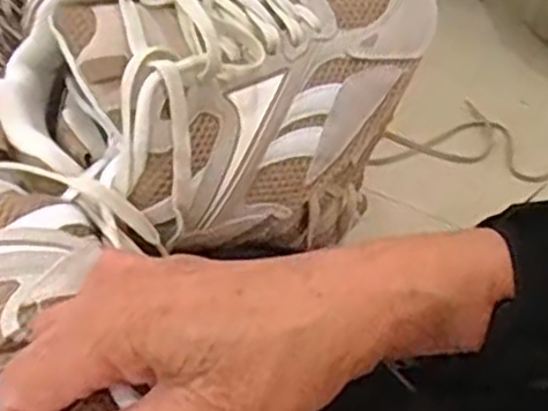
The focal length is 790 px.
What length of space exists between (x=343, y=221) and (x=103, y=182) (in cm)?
16.5

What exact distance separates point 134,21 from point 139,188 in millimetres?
83

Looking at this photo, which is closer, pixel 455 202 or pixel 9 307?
pixel 9 307

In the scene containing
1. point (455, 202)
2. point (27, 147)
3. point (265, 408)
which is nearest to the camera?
point (265, 408)

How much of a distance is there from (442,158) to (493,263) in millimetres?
801

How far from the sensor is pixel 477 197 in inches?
37.68

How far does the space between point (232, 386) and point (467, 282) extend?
7.8 centimetres

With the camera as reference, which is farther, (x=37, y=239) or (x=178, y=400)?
(x=37, y=239)

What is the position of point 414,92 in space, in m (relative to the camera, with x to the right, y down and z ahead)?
(0.190, -0.152, 1.057)

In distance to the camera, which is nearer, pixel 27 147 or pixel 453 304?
pixel 453 304

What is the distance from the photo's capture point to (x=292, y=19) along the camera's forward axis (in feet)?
1.315

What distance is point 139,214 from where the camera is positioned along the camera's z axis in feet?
1.192

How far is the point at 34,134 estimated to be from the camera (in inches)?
14.62

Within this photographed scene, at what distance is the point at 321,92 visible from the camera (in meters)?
0.400

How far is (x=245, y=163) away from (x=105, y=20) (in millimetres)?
94

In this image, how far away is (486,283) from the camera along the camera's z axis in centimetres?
24.4

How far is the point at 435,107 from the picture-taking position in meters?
1.060

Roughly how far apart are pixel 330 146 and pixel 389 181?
1.991ft

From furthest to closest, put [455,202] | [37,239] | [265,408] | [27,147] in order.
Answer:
1. [455,202]
2. [27,147]
3. [37,239]
4. [265,408]

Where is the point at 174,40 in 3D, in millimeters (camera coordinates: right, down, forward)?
(-47, -78, 378)

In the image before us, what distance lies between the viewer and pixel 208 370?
0.231 metres

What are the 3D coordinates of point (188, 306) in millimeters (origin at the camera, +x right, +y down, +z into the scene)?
(-25, 30, 239)

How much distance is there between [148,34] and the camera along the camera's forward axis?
380 millimetres
